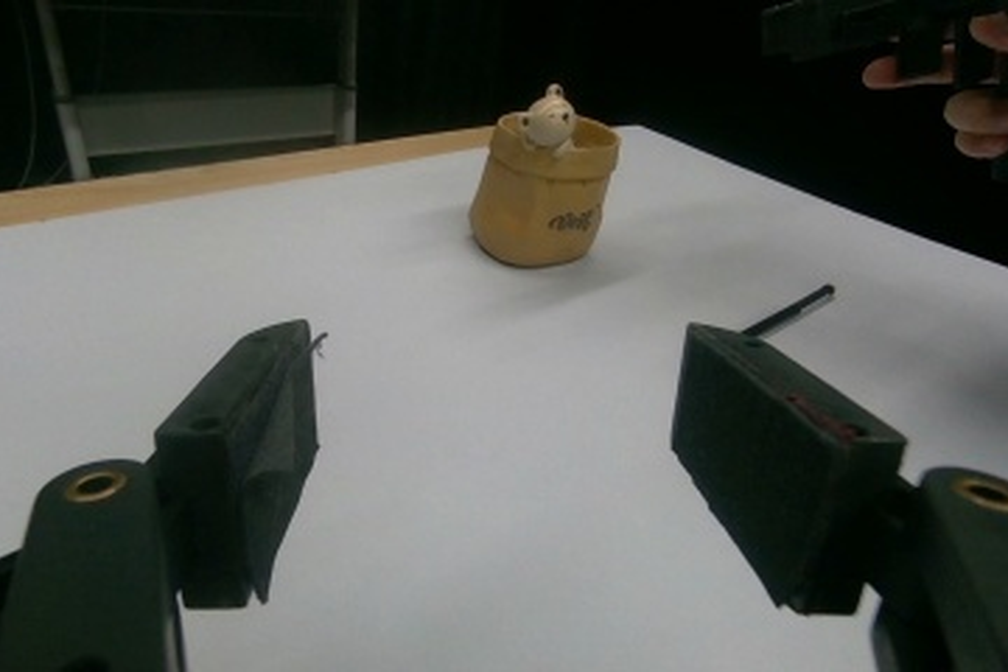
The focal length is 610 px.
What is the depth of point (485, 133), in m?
0.67
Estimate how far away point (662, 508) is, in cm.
24.2
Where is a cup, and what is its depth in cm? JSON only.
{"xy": [544, 197], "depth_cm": 35.6}
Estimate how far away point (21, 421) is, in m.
0.23
